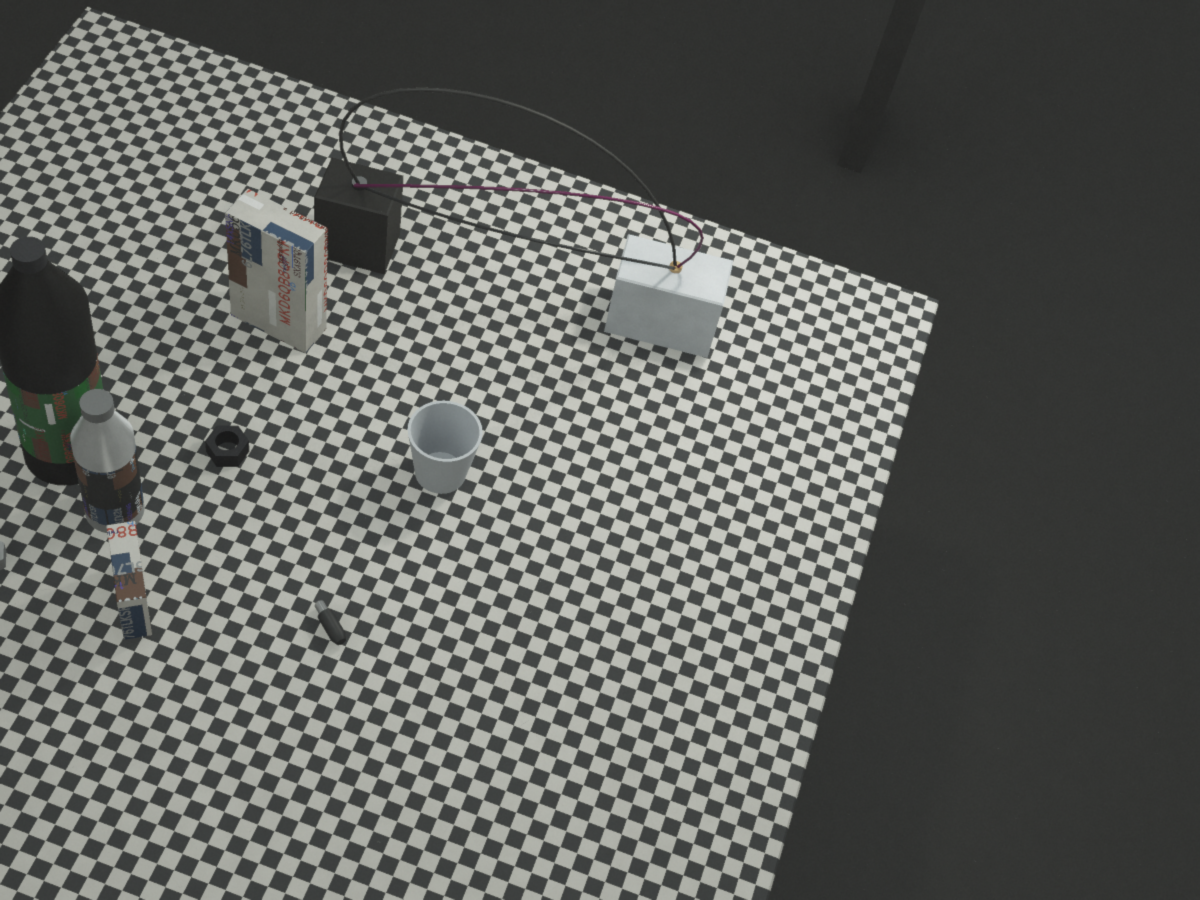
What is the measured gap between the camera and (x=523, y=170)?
2.072m

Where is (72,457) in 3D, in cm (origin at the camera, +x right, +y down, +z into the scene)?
(-52.4, 0.7, 169.6)

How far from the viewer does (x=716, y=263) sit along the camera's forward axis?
189.8 centimetres

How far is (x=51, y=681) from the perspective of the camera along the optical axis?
1.608 meters

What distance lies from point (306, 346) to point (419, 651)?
0.387 metres

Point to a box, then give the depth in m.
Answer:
[129,580], 1.597 m

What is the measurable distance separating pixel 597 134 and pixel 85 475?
1565 mm

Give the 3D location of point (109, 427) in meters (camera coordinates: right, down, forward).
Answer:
(-0.457, -0.021, 1.591)

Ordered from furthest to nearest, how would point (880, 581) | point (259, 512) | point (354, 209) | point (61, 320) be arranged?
point (880, 581), point (354, 209), point (259, 512), point (61, 320)

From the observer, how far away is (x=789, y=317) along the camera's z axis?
6.548ft

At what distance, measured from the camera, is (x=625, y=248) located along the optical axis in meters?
1.893

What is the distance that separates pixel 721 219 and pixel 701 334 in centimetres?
105.0

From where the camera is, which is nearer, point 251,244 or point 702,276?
point 251,244

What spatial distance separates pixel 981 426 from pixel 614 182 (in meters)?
0.751

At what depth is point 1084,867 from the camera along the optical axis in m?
2.321

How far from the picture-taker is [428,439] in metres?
1.793

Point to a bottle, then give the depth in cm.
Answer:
(46, 358), 156.3 cm

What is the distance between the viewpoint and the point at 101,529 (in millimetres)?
1703
